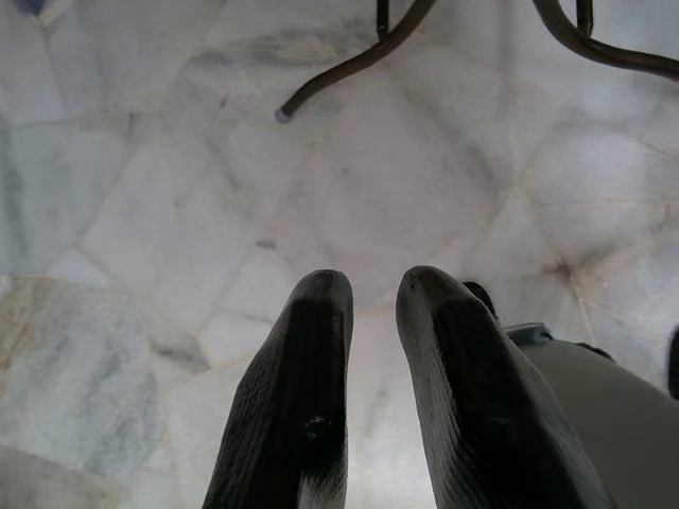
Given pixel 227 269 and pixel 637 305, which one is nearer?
pixel 637 305

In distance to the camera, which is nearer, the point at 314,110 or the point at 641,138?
the point at 641,138

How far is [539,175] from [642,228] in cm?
15.9

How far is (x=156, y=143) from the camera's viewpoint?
2.766 ft

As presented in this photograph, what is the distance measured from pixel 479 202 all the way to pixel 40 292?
85.9cm

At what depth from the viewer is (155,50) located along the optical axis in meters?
0.866

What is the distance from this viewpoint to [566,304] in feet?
2.039

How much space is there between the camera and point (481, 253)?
65.4 cm

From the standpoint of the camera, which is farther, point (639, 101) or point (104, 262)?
point (104, 262)

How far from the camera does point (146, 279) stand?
31.82 inches

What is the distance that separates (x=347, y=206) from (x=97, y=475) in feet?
2.207

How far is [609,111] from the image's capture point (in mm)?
639

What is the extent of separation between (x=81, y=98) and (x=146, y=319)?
49.1 centimetres

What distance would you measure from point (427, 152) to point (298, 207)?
0.230 metres

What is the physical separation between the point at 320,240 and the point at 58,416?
622 mm

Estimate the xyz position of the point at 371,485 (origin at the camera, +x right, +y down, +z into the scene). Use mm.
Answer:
(42, 352, 648)

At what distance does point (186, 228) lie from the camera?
800 millimetres

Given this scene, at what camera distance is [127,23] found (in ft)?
2.908

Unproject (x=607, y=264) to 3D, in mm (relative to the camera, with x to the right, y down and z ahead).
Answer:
(379, 18, 617)

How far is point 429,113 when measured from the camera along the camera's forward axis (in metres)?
0.697

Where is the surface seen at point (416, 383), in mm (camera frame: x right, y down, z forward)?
(14, 26, 85)
